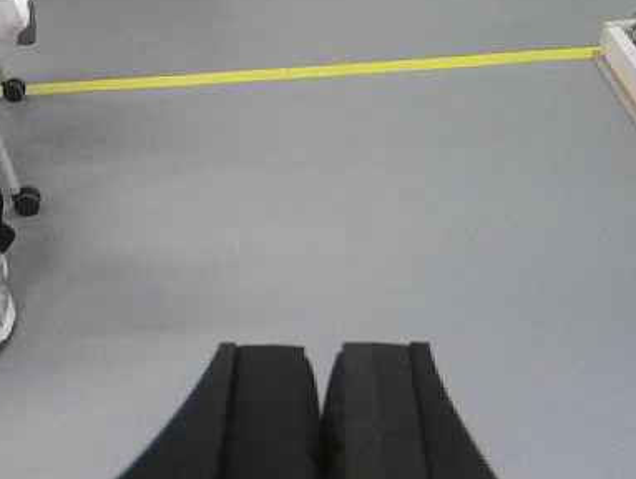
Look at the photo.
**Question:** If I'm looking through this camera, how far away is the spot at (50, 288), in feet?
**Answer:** 4.9 feet

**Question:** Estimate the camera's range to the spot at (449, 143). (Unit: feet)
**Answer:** 5.8 feet

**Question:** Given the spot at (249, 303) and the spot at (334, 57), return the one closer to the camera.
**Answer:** the spot at (249, 303)

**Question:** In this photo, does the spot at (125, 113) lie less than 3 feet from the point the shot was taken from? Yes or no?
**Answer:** no

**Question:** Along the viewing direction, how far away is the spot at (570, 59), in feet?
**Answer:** 6.6 feet

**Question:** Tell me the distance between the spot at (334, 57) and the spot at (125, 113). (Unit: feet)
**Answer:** 1.8 feet

